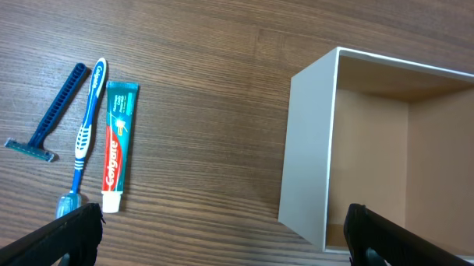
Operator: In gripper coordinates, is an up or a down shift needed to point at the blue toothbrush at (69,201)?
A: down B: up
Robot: A
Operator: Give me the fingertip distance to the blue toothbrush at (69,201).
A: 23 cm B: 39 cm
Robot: A
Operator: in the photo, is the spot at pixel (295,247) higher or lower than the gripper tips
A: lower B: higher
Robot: A
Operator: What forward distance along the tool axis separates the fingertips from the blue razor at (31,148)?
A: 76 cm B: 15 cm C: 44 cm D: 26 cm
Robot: B
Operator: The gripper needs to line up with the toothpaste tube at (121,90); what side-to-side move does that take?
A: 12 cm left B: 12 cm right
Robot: A
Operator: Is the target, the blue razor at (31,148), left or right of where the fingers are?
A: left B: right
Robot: A
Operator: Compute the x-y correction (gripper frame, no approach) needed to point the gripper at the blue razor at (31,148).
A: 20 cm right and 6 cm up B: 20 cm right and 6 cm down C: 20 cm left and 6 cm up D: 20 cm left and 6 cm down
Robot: D
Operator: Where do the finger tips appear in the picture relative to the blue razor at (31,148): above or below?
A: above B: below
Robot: B
